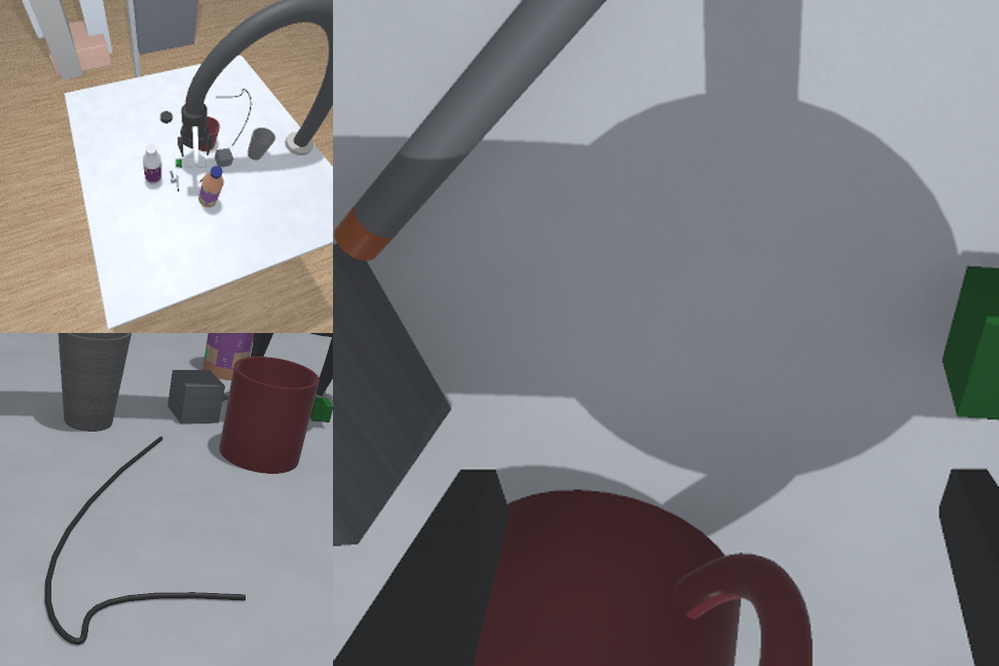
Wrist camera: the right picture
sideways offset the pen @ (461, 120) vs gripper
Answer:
Just about 4.3 cm left.
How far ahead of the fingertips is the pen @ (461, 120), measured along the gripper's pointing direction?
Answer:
The pen @ (461, 120): 3.9 cm.
